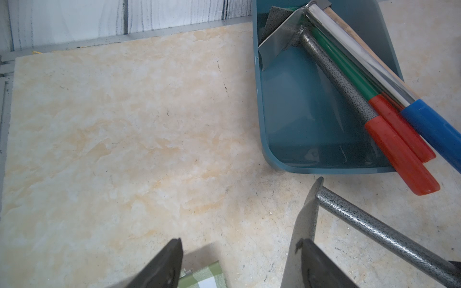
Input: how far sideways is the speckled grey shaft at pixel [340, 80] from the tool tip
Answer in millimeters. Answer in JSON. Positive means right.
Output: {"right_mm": 169}
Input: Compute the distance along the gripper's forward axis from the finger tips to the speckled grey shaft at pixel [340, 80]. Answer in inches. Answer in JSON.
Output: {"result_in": 8.7}
